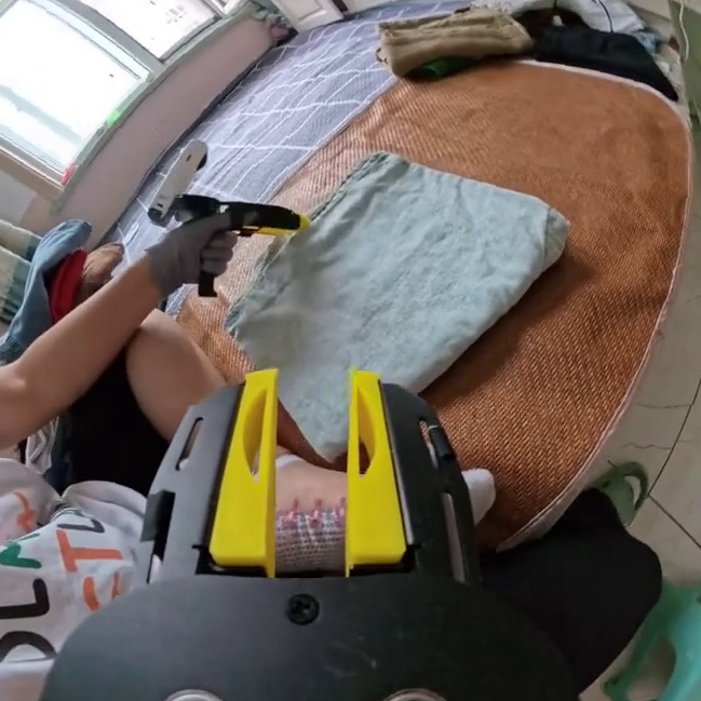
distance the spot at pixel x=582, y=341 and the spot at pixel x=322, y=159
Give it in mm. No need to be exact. 492 mm
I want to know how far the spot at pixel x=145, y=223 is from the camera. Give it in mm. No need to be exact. 911 mm
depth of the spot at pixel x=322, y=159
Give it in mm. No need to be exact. 483 mm
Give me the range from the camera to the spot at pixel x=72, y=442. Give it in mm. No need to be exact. 244 mm
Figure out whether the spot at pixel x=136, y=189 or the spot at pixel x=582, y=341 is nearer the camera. the spot at pixel x=582, y=341
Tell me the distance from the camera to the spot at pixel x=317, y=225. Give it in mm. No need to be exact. 386 mm
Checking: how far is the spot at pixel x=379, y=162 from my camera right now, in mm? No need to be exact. 382 mm
